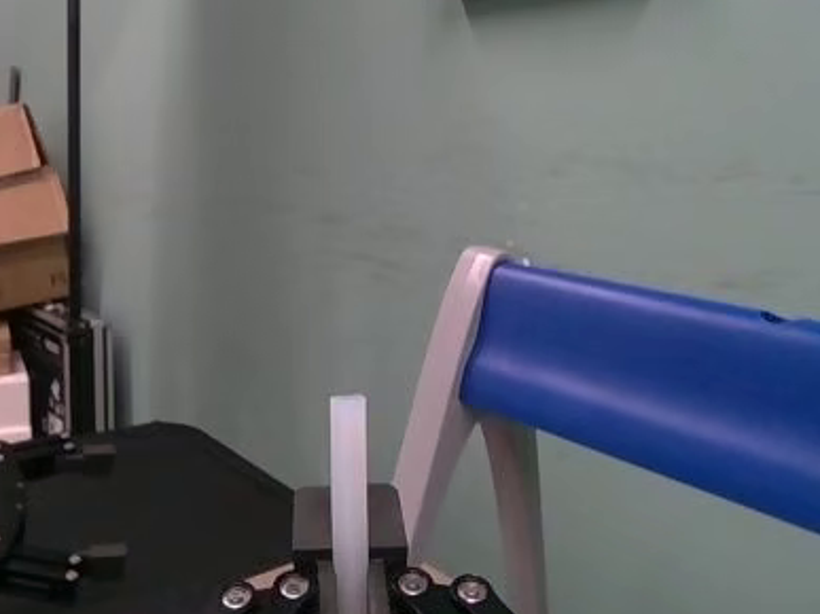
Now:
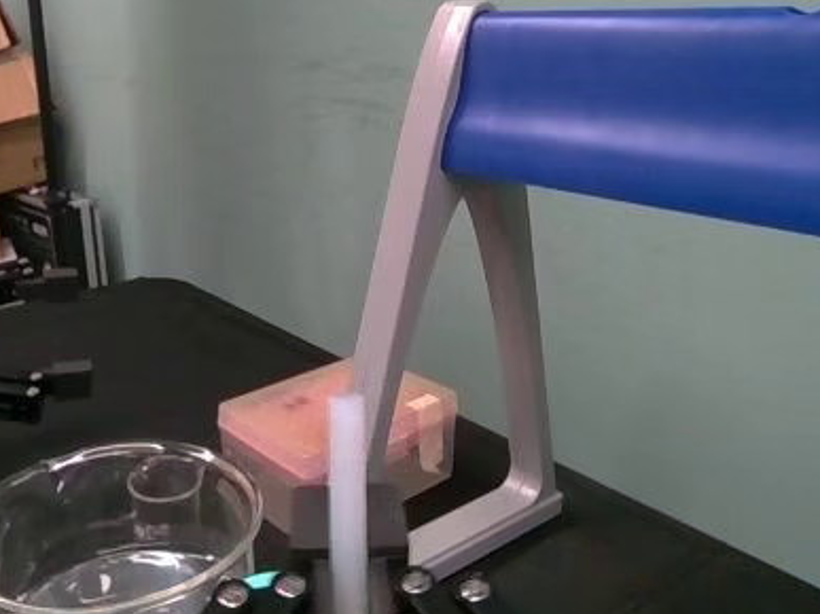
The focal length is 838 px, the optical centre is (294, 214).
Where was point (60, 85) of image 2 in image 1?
[85, 209]
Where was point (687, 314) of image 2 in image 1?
[685, 501]
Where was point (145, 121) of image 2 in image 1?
[164, 251]
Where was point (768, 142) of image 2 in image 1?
[745, 430]
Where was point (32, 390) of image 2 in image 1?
[71, 574]
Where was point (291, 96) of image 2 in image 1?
[309, 246]
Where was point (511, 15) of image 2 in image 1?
[528, 271]
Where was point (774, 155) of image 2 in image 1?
[750, 442]
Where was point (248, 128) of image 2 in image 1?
[266, 270]
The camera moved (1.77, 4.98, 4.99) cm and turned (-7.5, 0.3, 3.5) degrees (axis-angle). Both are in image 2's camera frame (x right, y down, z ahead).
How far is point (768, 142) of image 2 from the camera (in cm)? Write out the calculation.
In image 1: (745, 430)
Lens distortion: small
With the camera's turn undone = (745, 430) rotated by (7.5, -0.3, -3.5) degrees = (738, 289)
Shift in y = 289 − 142 = 147 px
Pixels from centre = 289 − 214 = 75 px
Depth = (focal length × move down − pixels from centre × move ahead) ÷ shift = (838 × 4.98 − 75 × 4.99) ÷ 147 = (4173.24 − 374.25) ÷ 147 = 3798.99 ÷ 147 = 25.8 cm
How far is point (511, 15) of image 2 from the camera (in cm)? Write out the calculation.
In image 1: (528, 271)
Lens distortion: small
With the camera's turn undone = (528, 271) rotated by (7.5, -0.3, -3.5) degrees = (523, 147)
Shift in y = 147 − 15 = 132 px
Pixels from centre = 147 − 214 = -67 px
Depth = (focal length × move down − pixels from centre × move ahead) ÷ shift = (838 × 4.98 − (-67) × 4.99) ÷ 132 = (4173.24 − (-334.33)) ÷ 132 = 4507.57 ÷ 132 = 34.1 cm
